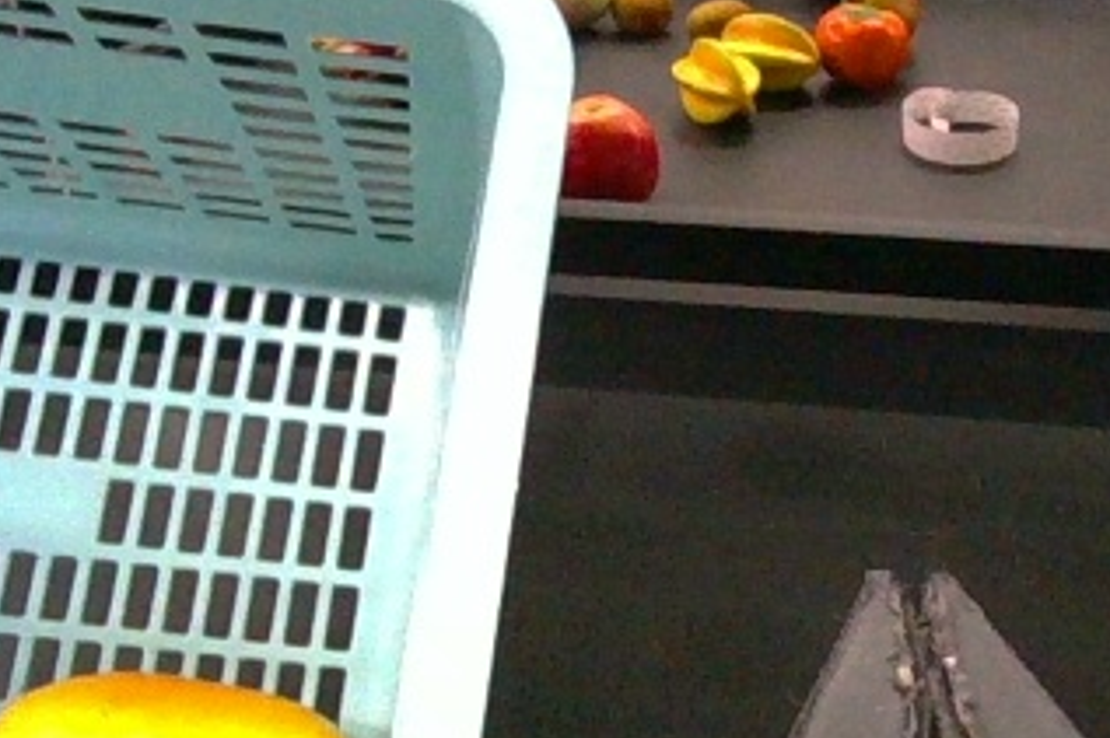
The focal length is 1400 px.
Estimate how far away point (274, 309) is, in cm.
51.4
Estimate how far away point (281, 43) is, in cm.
35.8
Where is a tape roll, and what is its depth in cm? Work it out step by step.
Position in the image: (961, 124)
Edge pixels: (901, 129), (1017, 129)
Span in the image = 1017 - 901 = 116 px
Real span ≈ 9.3 cm
Distance = focal length · real span / span in the image = 1400 · 9.3 / 116 = 112.2 cm
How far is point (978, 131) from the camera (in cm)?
114.2
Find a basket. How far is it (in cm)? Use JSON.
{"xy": [64, 138], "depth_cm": 42.7}
